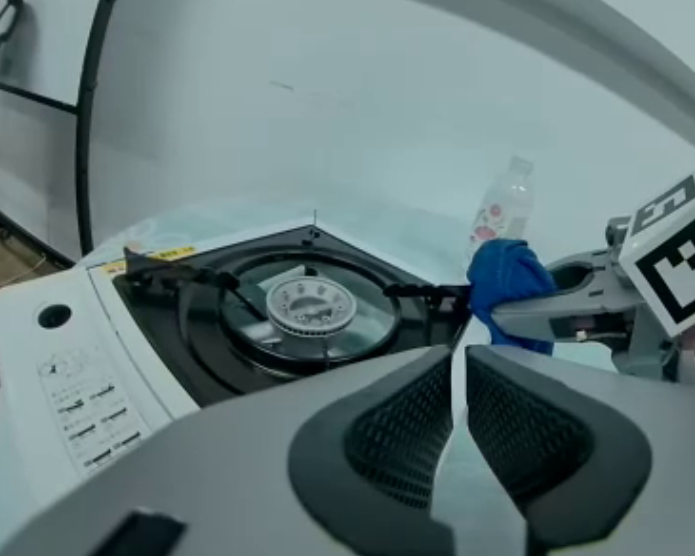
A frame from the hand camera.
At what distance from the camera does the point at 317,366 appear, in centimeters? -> 18 cm
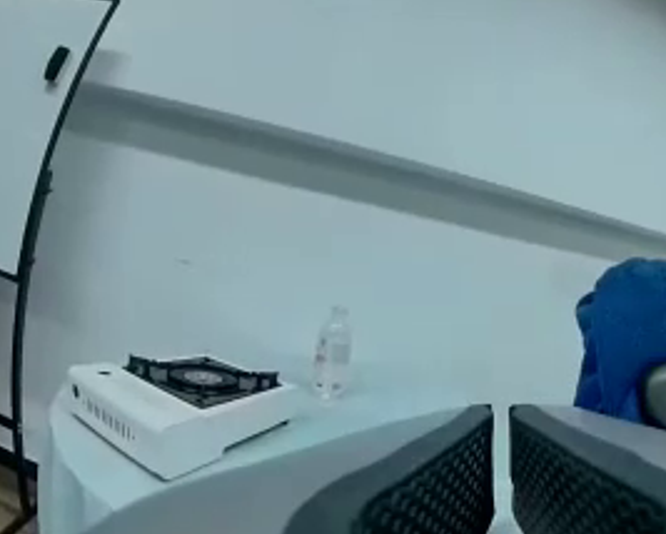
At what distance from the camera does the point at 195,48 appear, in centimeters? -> 125 cm
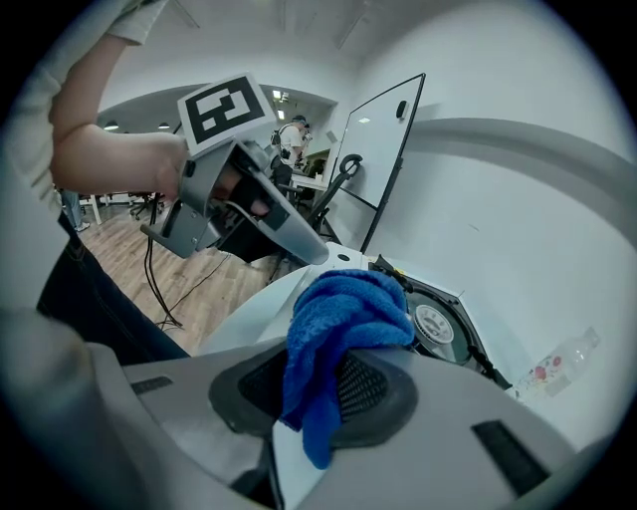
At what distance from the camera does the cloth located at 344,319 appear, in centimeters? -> 8 cm
